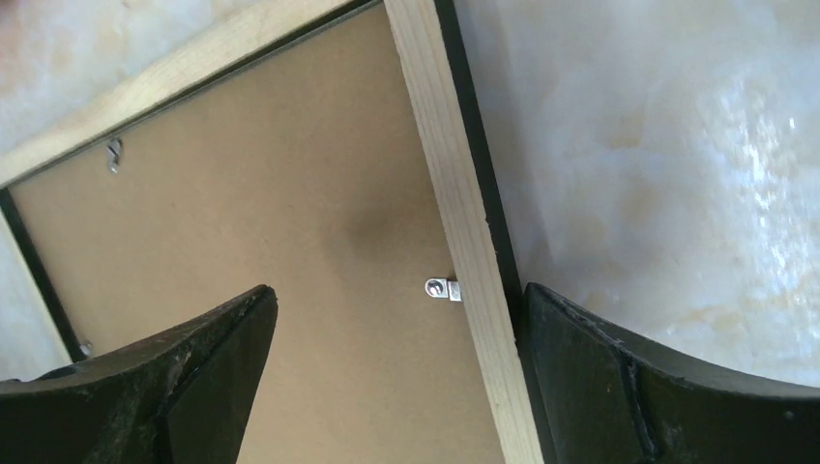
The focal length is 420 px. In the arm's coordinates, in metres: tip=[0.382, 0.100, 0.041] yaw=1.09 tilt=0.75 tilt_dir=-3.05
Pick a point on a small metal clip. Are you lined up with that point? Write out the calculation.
Small metal clip: at (439, 287)
Going straight down, the gripper lands at: (423, 274)
Offset right in the image ≈ 0.007 m
Offset up in the image ≈ -0.004 m
Image right, in the arm's axes = (cos(yaw), sin(yaw)) = (cos(1.09), sin(1.09)) = (0.462, 0.887)
Image up, in the arm's axes = (-sin(yaw), cos(yaw)) = (-0.887, 0.462)
Move = offset right × image right + offset up × image up = 0.007 × (0.462, 0.887) + (-0.004) × (-0.887, 0.462) = (0.007, 0.004) m
New position = tip + move = (0.382, 0.100) + (0.007, 0.004) = (0.389, 0.104) m
Length of the move = √(0.007² + 0.004²) = 0.008 m
Lined up (within 0.02 m)? 0.008 < 0.02, so yes
